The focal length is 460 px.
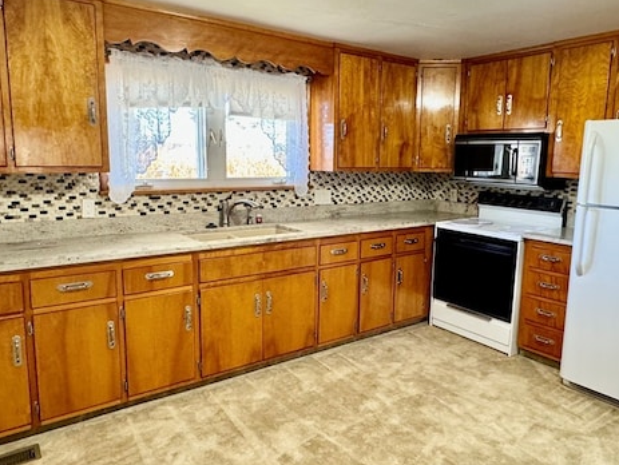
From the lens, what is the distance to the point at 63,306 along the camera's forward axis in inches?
91.1

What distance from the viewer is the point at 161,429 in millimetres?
2398

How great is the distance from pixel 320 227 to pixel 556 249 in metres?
1.62

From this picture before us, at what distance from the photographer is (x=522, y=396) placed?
2717 mm

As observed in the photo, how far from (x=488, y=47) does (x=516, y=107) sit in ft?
1.69

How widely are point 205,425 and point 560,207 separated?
9.52 ft

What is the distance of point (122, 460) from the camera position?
7.10 ft

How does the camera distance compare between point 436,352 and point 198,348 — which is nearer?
point 198,348

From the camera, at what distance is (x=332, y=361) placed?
3.19m

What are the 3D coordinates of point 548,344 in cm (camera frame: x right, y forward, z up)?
(165, 308, -77)

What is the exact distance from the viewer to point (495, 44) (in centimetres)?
332

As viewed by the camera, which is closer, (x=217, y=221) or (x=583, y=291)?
(x=583, y=291)

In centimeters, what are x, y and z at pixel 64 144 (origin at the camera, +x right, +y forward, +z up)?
(-129, 245, 46)

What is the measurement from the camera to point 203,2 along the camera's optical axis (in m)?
2.49

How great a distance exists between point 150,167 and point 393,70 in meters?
2.08

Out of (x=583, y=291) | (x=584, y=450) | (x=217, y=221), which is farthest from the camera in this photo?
(x=217, y=221)

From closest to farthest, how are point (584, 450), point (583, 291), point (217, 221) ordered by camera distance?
point (584, 450) → point (583, 291) → point (217, 221)

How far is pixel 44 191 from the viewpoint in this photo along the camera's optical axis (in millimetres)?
2685

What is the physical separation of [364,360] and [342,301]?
0.44 meters

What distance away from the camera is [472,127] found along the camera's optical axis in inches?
151

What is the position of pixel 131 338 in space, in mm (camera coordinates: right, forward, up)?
(-958, 2528, -573)

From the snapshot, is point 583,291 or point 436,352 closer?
point 583,291

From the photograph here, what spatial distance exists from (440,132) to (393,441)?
2641mm
